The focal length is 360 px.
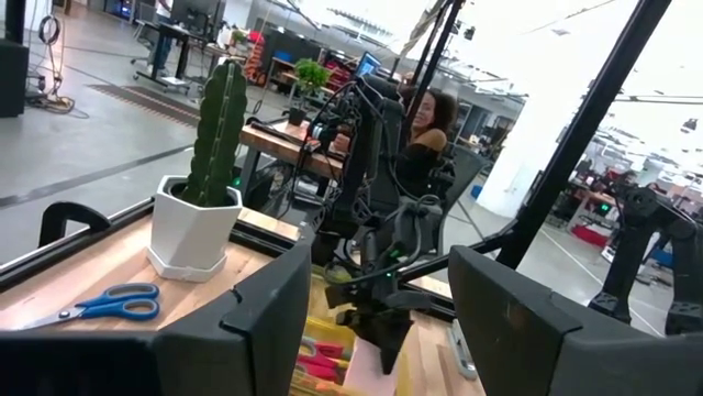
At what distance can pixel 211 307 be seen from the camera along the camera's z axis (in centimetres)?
6.6

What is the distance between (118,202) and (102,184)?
28.9 centimetres

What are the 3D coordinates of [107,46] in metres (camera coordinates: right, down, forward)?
(-3.803, -2.373, 5.420)

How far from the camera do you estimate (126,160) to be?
3.020 meters

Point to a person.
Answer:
(423, 121)

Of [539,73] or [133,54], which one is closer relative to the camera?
[539,73]

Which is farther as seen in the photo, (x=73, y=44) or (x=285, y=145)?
(x=73, y=44)

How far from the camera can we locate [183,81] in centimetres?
553.3

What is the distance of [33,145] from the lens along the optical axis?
104.78 inches

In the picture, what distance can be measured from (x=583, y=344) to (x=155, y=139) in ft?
13.965

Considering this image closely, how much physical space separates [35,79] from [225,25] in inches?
99.52

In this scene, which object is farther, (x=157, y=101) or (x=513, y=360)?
(x=157, y=101)

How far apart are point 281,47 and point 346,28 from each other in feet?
3.229

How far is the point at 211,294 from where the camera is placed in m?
0.595

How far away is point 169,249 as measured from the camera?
578mm

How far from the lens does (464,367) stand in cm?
64.9

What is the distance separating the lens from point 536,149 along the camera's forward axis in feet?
16.669

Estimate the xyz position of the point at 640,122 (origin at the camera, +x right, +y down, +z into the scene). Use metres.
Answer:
(3.937, -1.071, 4.822)
